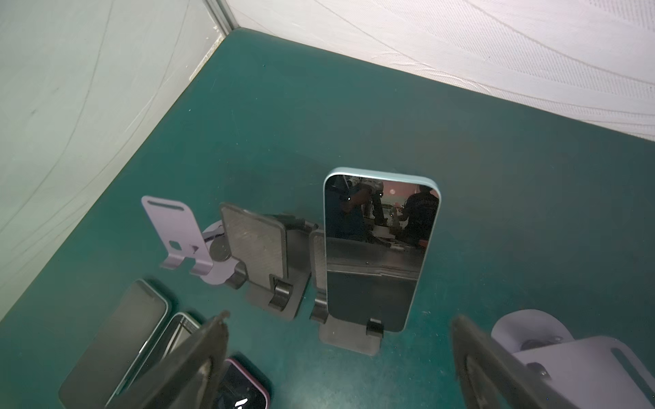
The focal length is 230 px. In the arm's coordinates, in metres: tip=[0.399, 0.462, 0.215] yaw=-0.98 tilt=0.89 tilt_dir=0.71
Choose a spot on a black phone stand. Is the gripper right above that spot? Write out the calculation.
Black phone stand: at (349, 340)
Spot straight below the gripper: (356, 316)
Offset right in the picture: about -0.014 m
Offset up in the picture: about -0.026 m
Picture right, in the arm's axes = (cos(yaw), sin(yaw)) = (cos(-0.98), sin(-0.98)) = (0.557, -0.830)
Picture up, in the arm's axes = (-sin(yaw), cos(yaw)) = (0.830, 0.557)
Move = offset right * picture right + offset up * picture up = -0.014 * (0.557, -0.830) + (-0.026) * (0.830, 0.557) = (-0.029, -0.003) m
Goal = tip + move = (0.399, 0.462) + (-0.029, -0.003) = (0.370, 0.459) m
Length of the move = sqrt((-0.029)^2 + (-0.003)^2) = 0.029 m
Lined up (within 0.02 m)? 0.029 >= 0.02, so no
